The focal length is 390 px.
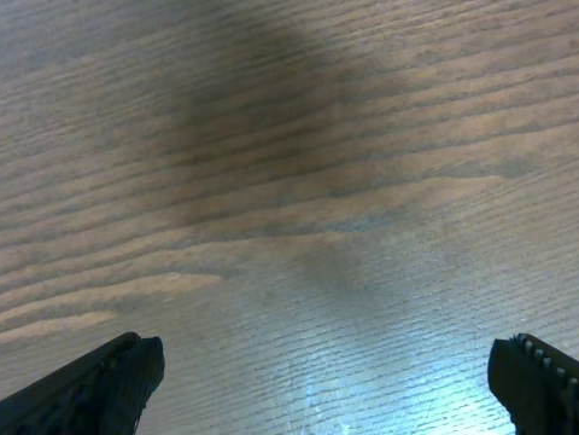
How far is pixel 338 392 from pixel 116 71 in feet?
0.70

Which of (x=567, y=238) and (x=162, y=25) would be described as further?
(x=162, y=25)

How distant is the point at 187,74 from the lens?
0.732 ft

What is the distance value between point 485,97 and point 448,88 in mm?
21

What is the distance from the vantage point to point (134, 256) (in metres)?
0.22

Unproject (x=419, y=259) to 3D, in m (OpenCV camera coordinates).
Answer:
(0.070, 0.022, 0.204)

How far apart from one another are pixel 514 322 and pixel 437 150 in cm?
10.0

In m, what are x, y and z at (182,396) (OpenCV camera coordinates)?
(-0.057, 0.097, 0.217)

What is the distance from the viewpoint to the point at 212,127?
0.22 m

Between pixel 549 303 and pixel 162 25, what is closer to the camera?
pixel 549 303

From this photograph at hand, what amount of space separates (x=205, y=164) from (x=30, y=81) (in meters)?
0.11

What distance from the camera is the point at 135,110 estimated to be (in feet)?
0.74

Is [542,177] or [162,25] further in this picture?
[162,25]

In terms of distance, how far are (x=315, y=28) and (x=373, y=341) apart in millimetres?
173

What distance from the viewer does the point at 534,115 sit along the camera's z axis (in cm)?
19.9

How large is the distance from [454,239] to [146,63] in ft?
0.64

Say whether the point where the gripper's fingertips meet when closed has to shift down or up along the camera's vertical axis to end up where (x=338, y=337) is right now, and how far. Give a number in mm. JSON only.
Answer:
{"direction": "down", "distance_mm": 30}

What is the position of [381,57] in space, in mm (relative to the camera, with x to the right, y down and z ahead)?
(51, -88, 210)

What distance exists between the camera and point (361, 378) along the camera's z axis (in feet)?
0.68

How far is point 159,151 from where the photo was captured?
0.22m

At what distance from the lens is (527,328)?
19.6 centimetres

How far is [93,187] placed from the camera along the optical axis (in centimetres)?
22.8

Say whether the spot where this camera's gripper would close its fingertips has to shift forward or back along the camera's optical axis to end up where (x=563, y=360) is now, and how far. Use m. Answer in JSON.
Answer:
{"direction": "back", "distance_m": 0.021}

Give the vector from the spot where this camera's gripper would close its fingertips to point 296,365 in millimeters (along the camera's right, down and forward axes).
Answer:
(-5, 45, 115)

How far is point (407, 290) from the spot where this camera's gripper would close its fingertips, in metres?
0.12
